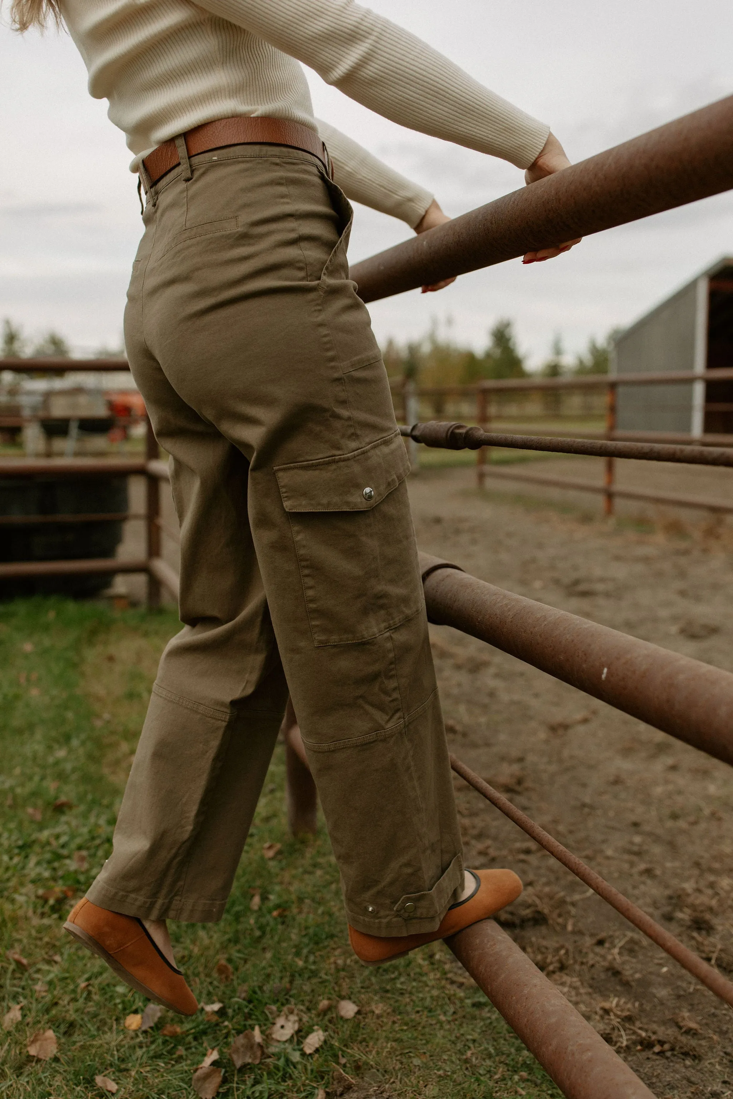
From the image, the width of the rusted pipe joint at (447, 435) is estimated at 0.04 m.
In camera coordinates, the rusted pipe joint at (447, 435) has a depth of 1.51 m.
Along its longest axis, the rusted pipe joint at (447, 435) measures 0.10 m.
The larger object between the cargo pocket at (354, 540) and the olive cargo pants turns out to be the olive cargo pants.
